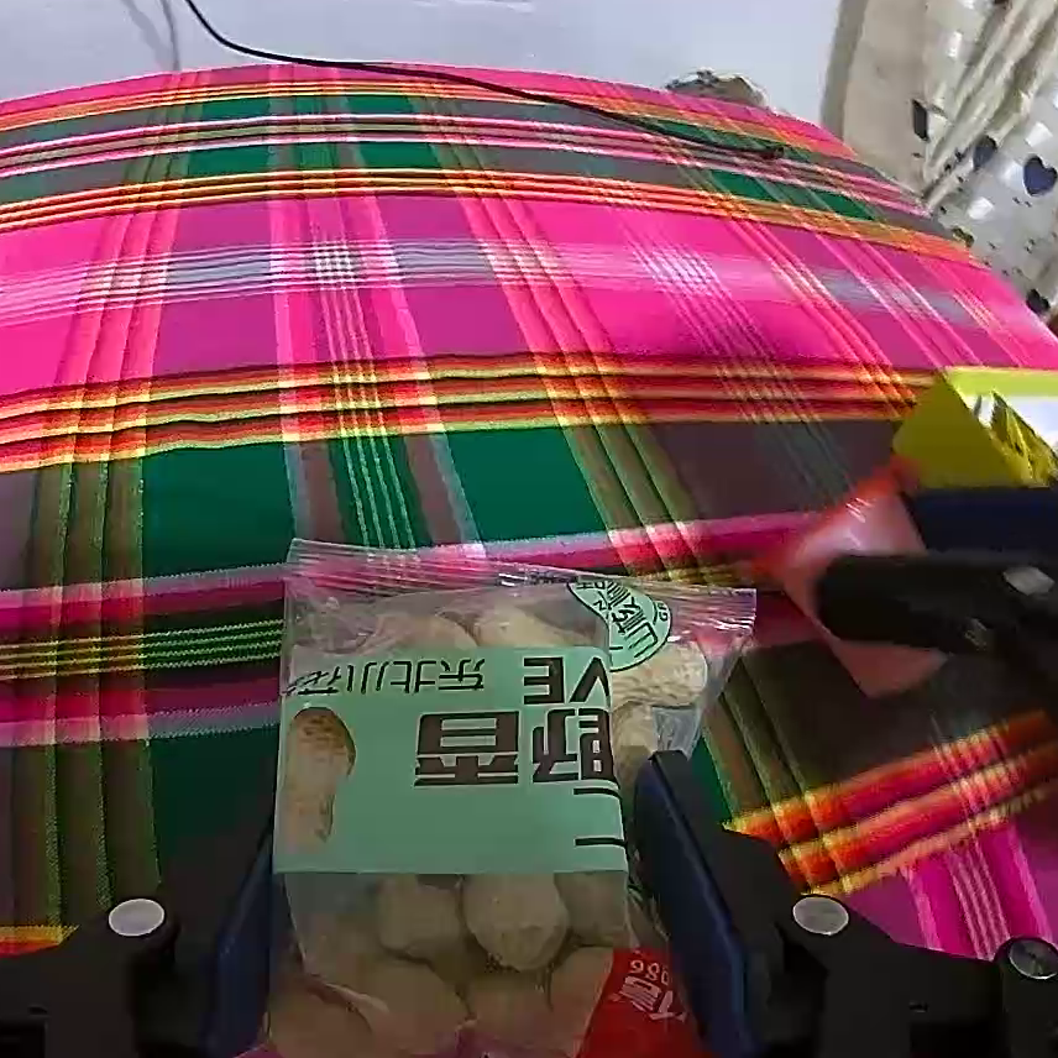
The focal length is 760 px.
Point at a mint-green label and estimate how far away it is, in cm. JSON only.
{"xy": [415, 759], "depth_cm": 9.4}
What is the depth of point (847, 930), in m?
0.069
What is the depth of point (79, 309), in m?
0.210
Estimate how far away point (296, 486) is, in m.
0.178
